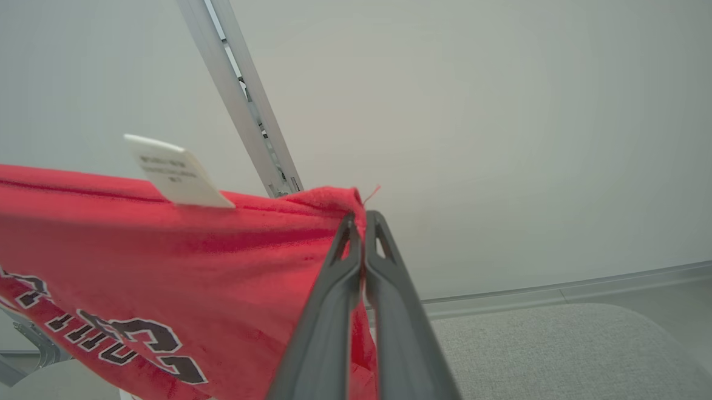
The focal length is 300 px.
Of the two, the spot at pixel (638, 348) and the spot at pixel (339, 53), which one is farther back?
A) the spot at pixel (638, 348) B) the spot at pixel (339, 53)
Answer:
B
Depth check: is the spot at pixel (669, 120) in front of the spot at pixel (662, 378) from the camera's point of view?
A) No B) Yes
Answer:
A
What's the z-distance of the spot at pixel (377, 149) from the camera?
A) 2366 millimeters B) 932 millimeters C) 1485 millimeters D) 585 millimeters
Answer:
D
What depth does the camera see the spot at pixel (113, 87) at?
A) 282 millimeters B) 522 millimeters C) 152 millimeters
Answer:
B
